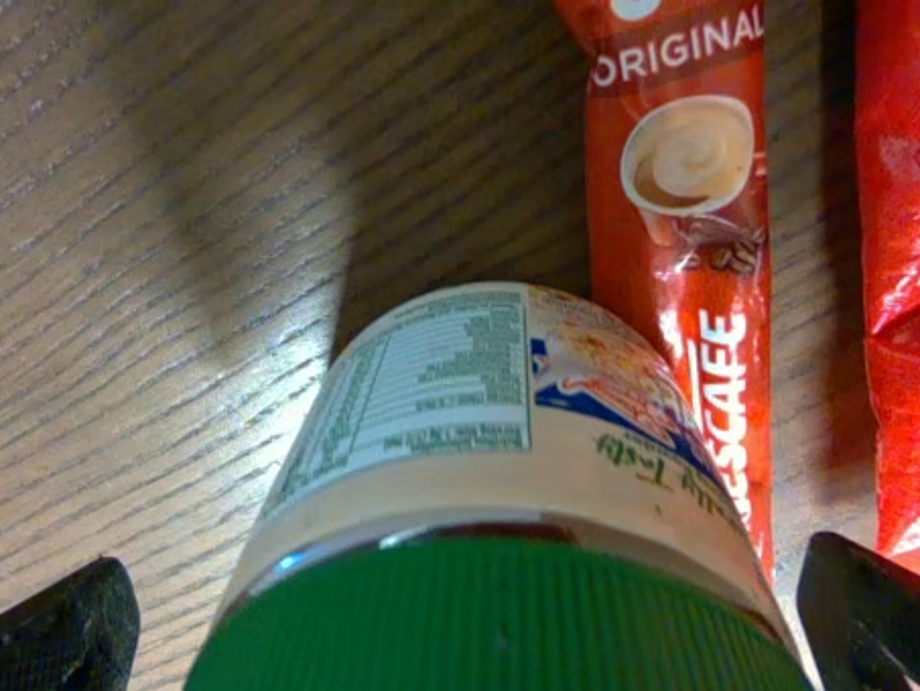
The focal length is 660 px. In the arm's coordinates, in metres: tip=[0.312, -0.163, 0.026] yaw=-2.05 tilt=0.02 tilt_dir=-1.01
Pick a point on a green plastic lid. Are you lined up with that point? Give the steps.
Green plastic lid: pixel (482, 633)
Where the gripper would land: (450, 461)
Gap right in the picture ≈ 0.002 m
Gap up in the picture ≈ 0.029 m (measured in the arm's xy plane; from this camera angle, the point appears below the landing spot)
Picture right, in the arm's axes = (cos(yaw), sin(yaw)) = (cos(-2.05), sin(-2.05)) = (-0.461, -0.887)
Picture up, in the arm's axes = (-sin(yaw), cos(yaw)) = (0.887, -0.461)
Move = gap right * picture right + gap up * picture up = 0.002 * (-0.461, -0.887) + 0.029 * (0.887, -0.461) = (0.025, -0.015) m
Goal = tip + move = (0.312, -0.163) + (0.025, -0.015) = (0.337, -0.178) m
Distance to move = sqrt(0.025^2 + (-0.015)^2) = 0.029 m
Lined up (within 0.02 m)? 0.029 >= 0.02, so no
